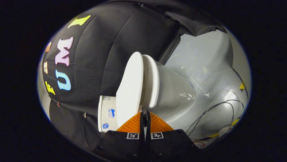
**Question:** Pick the farther one: the glossy grey floor seen at (201, 60) or the black cloth wall seen at (107, 56). Answer in JSON.
**Answer:** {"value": "black cloth wall"}

**Question:** Pick the farther one: the tank seen at (107, 112) or the spot at (203, 75). Answer in JSON.
**Answer:** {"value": "tank seen at (107, 112)"}

**Question:** Pick the farther one: the spot at (170, 51) or the spot at (132, 49). Answer in JSON.
**Answer:** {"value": "spot at (170, 51)"}

